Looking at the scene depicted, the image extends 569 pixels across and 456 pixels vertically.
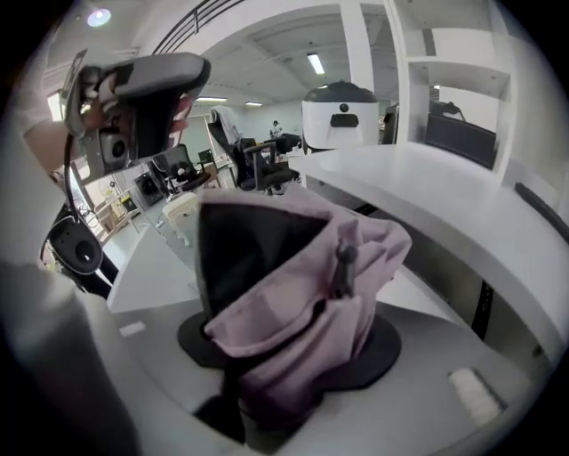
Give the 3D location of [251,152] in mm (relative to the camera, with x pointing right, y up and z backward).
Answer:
(-262, 539, -915)

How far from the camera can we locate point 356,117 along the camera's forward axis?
619 mm

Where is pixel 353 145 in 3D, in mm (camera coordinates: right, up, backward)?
(424, 502, -727)

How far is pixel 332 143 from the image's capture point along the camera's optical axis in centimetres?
75.9

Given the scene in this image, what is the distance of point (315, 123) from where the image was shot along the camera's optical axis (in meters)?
0.718

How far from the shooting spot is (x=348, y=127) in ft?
2.213

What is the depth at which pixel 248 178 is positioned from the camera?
3.824 ft

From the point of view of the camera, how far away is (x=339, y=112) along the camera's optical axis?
0.630 meters

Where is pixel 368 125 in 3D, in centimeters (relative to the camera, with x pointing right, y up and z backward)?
(50.2, 61.0, -63.3)

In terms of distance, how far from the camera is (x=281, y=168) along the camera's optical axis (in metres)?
1.270

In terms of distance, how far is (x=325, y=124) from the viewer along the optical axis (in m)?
0.696

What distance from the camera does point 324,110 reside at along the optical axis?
64.7 cm
